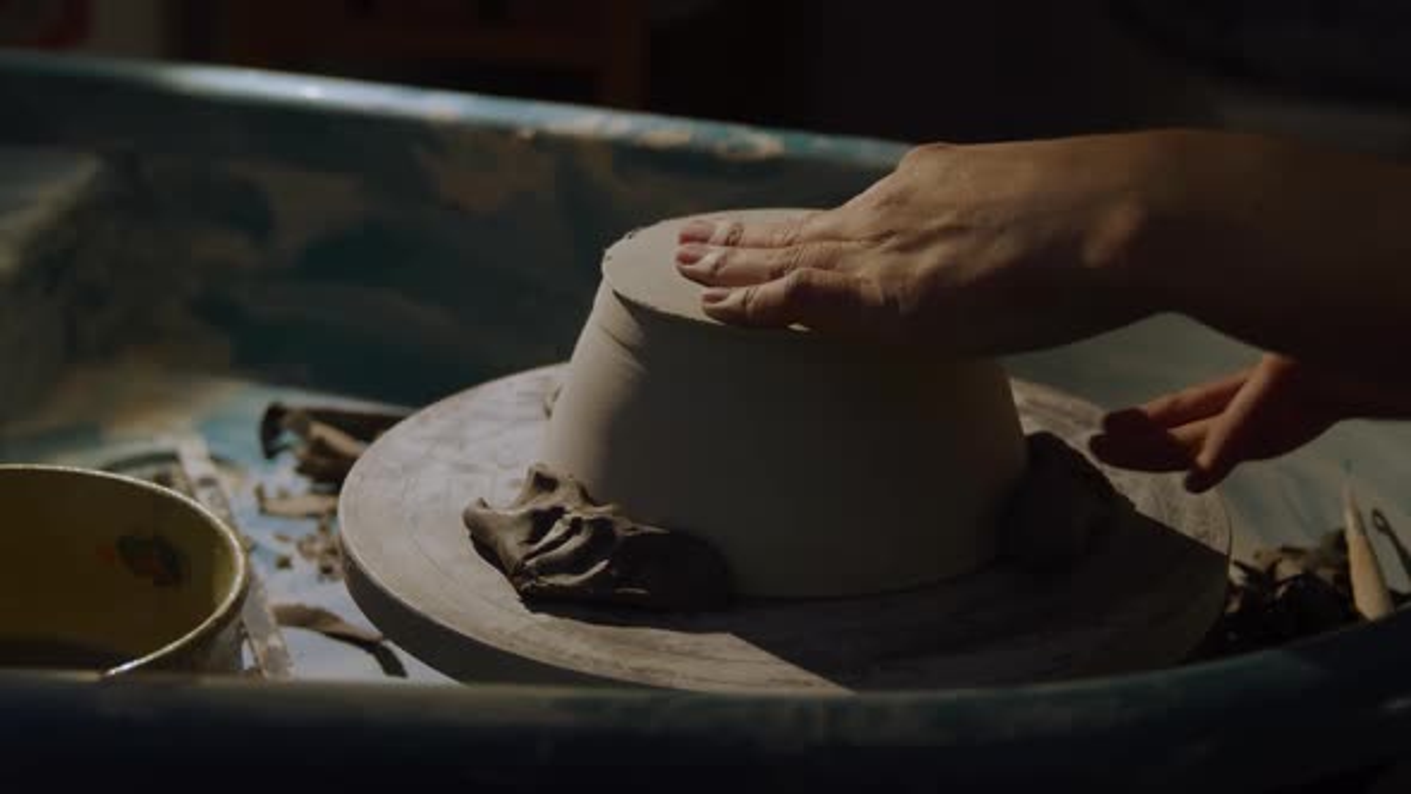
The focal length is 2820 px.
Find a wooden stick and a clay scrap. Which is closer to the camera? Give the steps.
Wooden stick: at (1364, 563), depth ≈ 103.5 cm
Clay scrap: at (594, 551), depth ≈ 89.3 cm
Compare the depths: 89.3 < 103.5
Closer to the camera: clay scrap
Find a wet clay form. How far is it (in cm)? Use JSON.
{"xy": [783, 436], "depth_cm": 88.8}
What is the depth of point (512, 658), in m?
0.863
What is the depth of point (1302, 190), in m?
0.837
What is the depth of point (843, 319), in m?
0.870
